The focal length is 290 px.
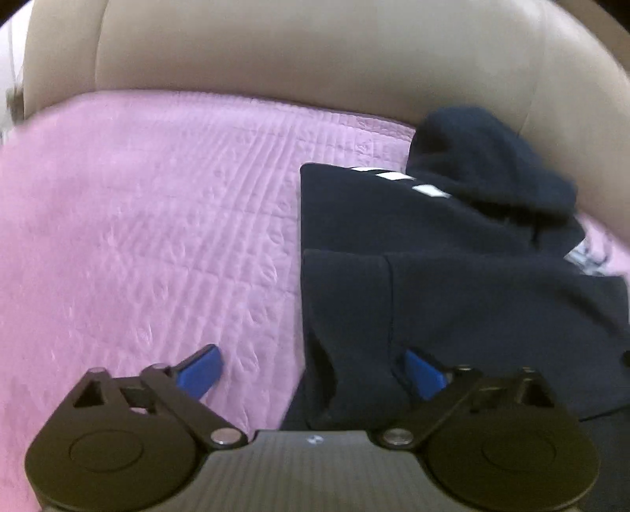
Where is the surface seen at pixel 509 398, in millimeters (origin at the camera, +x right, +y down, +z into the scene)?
(66, 41, 74)

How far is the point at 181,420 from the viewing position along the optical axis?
64 millimetres

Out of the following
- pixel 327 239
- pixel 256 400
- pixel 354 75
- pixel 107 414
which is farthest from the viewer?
pixel 354 75

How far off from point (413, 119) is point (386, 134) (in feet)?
0.190

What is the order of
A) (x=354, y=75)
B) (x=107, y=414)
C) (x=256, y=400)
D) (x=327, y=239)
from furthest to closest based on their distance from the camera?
1. (x=354, y=75)
2. (x=327, y=239)
3. (x=256, y=400)
4. (x=107, y=414)

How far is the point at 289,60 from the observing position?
0.298 m

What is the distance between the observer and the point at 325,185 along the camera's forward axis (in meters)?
0.214

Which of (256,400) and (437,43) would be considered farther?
(437,43)

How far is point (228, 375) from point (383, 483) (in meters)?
0.111

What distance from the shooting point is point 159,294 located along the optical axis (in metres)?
0.157

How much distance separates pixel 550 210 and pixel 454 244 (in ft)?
0.559

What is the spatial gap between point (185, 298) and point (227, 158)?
0.491 feet

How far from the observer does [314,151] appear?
0.904 feet

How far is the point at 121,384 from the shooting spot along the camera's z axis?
3.05 inches

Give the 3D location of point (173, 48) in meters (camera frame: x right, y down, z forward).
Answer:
(-0.194, -0.319, 0.282)

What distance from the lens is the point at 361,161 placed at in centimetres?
28.1

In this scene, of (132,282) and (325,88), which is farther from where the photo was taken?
(325,88)

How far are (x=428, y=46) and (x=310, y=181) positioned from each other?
0.262 metres

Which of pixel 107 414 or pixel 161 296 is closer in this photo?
pixel 107 414

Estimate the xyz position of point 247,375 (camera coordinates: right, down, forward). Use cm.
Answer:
(-3.3, 5.2, 14.2)

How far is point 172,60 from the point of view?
0.294 metres

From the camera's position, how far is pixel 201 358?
0.362 ft

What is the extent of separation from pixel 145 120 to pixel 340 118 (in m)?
0.241
